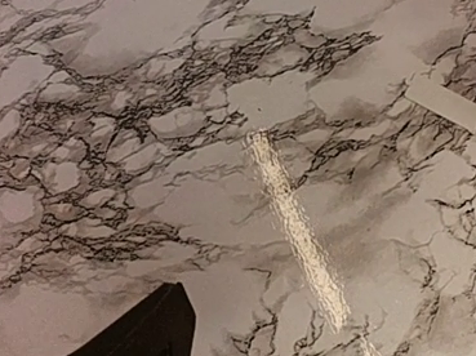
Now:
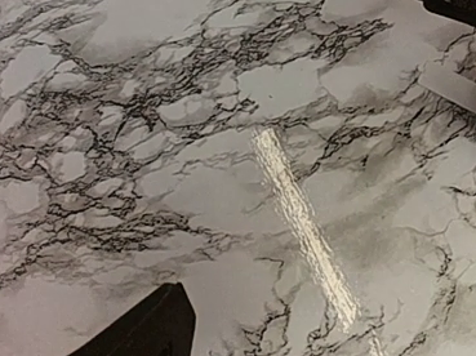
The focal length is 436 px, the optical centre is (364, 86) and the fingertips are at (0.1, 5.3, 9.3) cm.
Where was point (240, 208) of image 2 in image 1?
[229, 219]
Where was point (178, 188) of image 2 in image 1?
[169, 200]
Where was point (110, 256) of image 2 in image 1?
[102, 265]
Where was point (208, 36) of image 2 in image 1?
[198, 48]
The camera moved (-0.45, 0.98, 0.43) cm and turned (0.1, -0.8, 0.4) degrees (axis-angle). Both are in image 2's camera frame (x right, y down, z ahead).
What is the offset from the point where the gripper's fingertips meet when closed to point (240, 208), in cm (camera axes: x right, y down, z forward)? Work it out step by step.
In image 1: (229, 219)
Lens distortion: too large to triangulate
Depth ≈ 25.0 cm
Right of the camera ≈ -7.5 cm
Down from the camera ≈ 7.4 cm
From the fingertips = (right, down, depth) − fingertips = (-7.5, 7.4, 25.0) − (0.1, 5.3, 9.3) = (-7.6, 2.1, 15.7) cm
Between the fingers? no
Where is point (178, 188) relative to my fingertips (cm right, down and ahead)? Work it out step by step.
In image 1: (169, 200)
Lens distortion: too large to triangulate
Depth ≈ 24.9 cm
Right of the camera ≈ -11.5 cm
Down from the camera ≈ 6.3 cm
From the fingertips = (right, down, depth) − fingertips = (-11.5, 6.3, 24.9) − (0.1, 5.3, 9.3) = (-11.6, 1.0, 15.6) cm
Between the fingers? no
